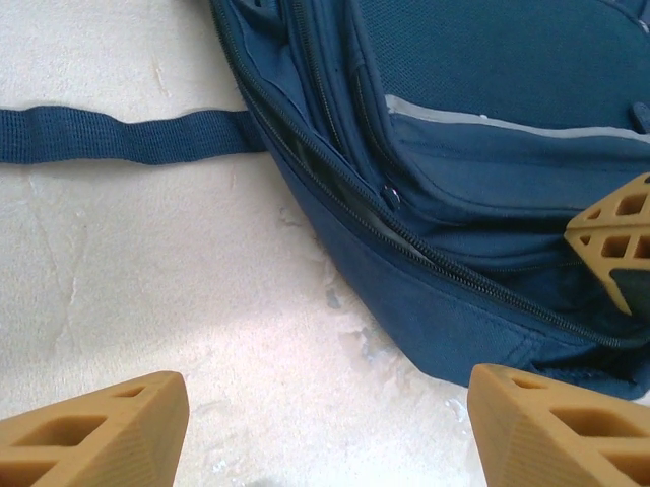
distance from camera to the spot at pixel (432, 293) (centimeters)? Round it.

It's 16 cm away.

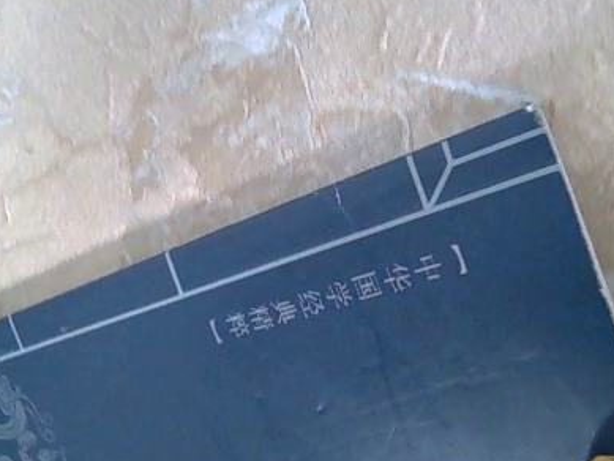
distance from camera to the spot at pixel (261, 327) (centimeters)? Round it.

It's 11 cm away.

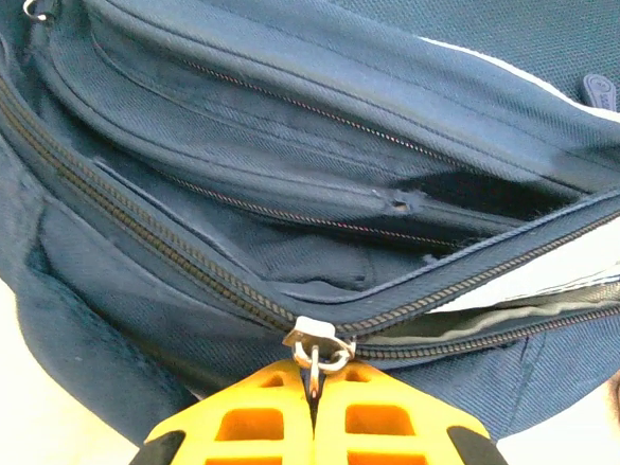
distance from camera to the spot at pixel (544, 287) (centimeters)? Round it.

It's 12 cm away.

